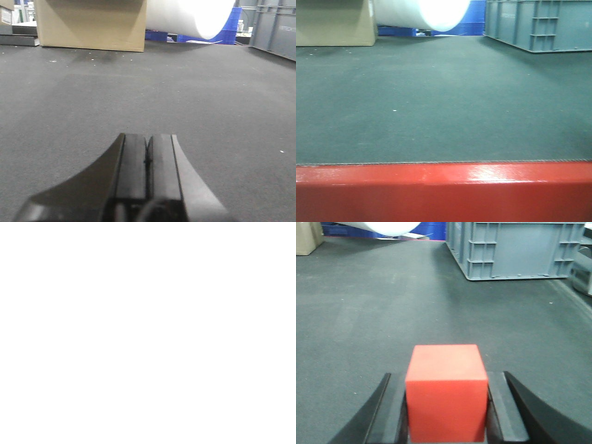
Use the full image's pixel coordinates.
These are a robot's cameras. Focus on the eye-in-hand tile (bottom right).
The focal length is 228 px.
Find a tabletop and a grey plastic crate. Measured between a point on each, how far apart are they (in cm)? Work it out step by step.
Tabletop: at (365, 314), depth ≈ 64.4 cm
Grey plastic crate: at (518, 249), depth ≈ 81.6 cm
Difference in the image plane ≈ 53.6 cm
Depth difference = 81.6 − 64.4 = 17.2 cm
Total distance = √(difference in the image plane² + depth difference²) = √(53.6² + 17.2²) = 56.3 cm
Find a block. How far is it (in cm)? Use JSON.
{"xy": [447, 392], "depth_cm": 9.5}
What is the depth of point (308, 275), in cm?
84.8
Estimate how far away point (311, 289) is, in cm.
76.0
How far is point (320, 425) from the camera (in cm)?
35.6
